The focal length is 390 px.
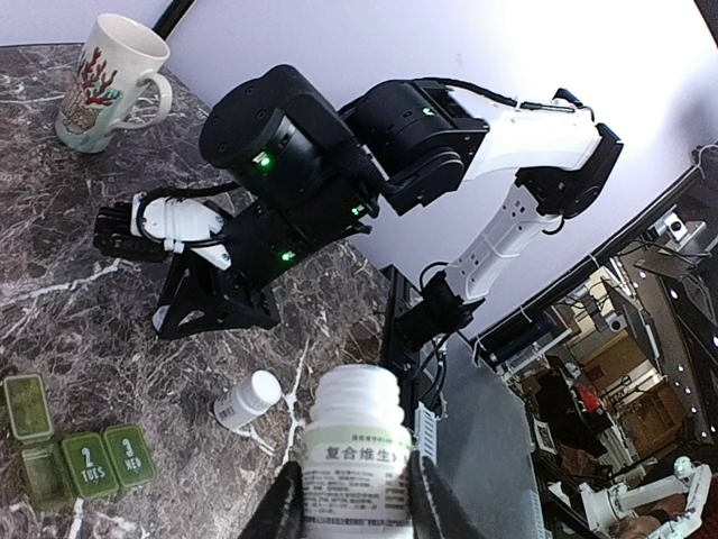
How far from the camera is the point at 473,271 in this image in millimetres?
507

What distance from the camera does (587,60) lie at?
573 millimetres

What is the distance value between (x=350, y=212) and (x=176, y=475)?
229 mm

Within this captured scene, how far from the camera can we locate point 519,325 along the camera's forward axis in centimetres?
83.6

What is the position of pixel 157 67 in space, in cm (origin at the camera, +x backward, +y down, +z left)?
(-32.1, -20.6, 19.5)

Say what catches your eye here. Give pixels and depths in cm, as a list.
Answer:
- white labelled pill bottle (357, 444): 8.3 cm

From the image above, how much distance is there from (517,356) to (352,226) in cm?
79.3

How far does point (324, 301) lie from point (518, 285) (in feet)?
1.613

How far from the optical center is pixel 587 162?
334 millimetres

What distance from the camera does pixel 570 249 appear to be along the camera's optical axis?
2.463 ft

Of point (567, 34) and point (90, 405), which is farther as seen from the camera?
point (567, 34)

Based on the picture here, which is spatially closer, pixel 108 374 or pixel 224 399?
pixel 108 374

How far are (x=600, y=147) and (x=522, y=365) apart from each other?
0.718 meters

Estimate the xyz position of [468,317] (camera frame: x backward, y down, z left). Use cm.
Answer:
(-56.5, 7.0, -18.0)

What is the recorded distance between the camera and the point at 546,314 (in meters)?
0.824

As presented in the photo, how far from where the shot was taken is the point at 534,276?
2.597ft

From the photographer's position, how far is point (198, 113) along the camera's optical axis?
60.8cm

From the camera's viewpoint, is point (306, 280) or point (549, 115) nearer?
point (549, 115)
